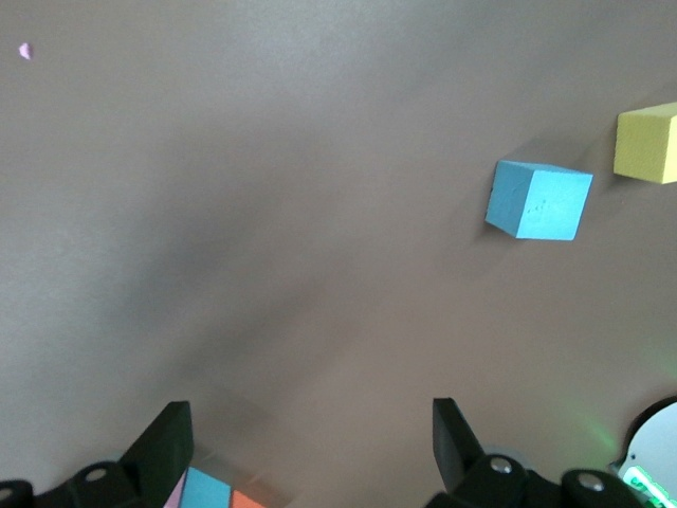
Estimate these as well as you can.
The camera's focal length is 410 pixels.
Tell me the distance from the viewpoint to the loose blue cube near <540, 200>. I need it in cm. ~35.5 centimetres
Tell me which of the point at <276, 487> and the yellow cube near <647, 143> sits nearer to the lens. the yellow cube near <647, 143>
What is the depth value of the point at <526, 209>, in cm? ~35.6 centimetres
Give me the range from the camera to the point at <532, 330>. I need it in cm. ~47.9 centimetres
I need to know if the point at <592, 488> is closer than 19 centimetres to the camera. yes
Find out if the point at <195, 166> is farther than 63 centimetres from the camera no
